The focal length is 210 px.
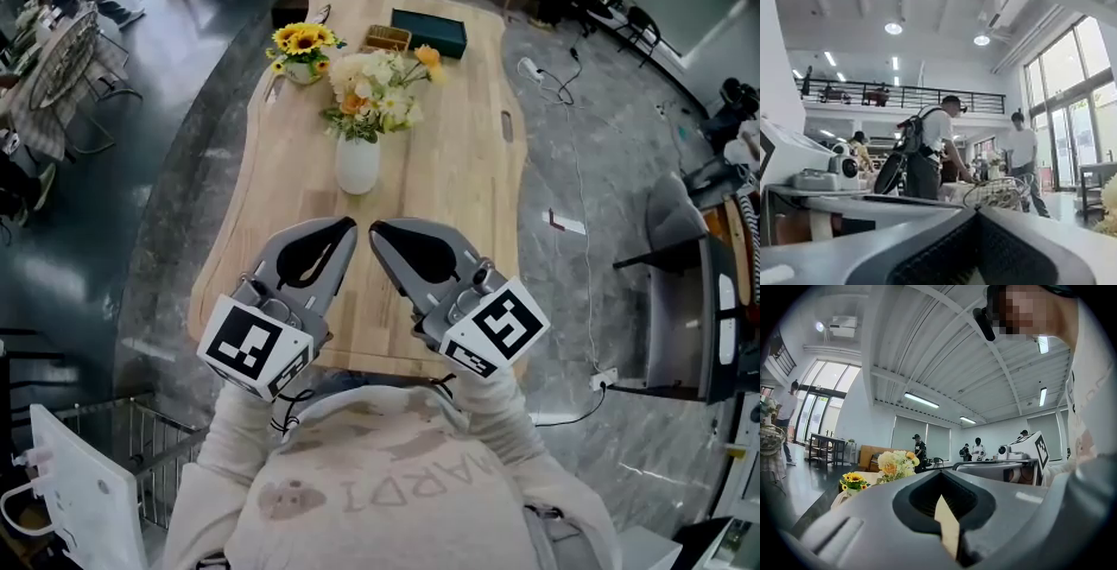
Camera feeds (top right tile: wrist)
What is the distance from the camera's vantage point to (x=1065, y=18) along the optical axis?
162.18 inches

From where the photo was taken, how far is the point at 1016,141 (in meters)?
3.084

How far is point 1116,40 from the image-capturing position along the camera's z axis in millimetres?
2804

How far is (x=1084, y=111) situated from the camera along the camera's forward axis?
419.4 centimetres

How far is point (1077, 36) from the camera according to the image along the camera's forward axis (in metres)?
4.146

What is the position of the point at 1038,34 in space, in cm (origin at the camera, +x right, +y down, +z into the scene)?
(285.7, -314.6, 506.5)

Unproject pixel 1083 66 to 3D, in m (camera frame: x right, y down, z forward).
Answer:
(3.540, -1.820, 4.073)

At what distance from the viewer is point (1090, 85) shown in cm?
391.0

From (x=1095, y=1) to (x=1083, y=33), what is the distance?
3.554 metres

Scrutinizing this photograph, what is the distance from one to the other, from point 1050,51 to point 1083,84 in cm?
191.2

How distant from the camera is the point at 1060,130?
5.058 meters

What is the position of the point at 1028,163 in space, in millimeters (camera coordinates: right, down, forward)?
(1320, 348, 2912)

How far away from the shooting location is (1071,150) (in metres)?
4.616

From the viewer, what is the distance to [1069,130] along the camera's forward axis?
4.656 m

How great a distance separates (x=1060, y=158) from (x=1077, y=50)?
2.994m
